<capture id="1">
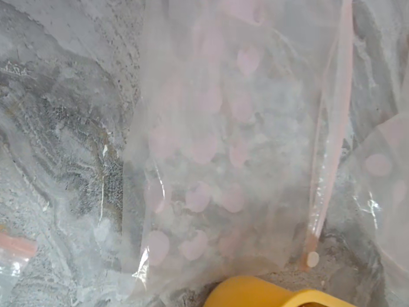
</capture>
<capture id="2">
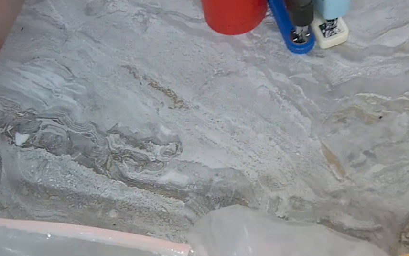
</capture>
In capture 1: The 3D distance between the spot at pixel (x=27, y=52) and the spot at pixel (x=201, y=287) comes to 21.3 cm.
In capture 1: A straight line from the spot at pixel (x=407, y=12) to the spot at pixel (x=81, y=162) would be 44.4 cm long.
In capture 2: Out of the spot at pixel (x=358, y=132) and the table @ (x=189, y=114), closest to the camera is the spot at pixel (x=358, y=132).
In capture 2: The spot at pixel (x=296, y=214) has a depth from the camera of 32.7 cm.
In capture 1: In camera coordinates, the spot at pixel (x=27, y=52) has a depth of 15.5 cm.
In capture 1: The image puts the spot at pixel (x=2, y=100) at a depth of 14.7 cm.
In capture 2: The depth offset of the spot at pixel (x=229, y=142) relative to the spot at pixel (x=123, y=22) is -13.4 cm.
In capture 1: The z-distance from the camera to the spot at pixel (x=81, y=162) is 17.9 cm.
